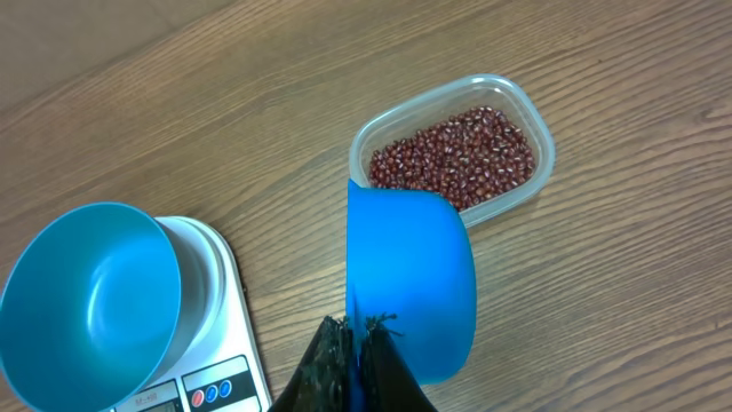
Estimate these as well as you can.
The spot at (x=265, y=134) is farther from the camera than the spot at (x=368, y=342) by 0.347 metres.
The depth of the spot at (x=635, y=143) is 0.351 metres.
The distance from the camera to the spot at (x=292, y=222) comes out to 0.393 metres.
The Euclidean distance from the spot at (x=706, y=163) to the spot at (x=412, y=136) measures 0.268 metres.
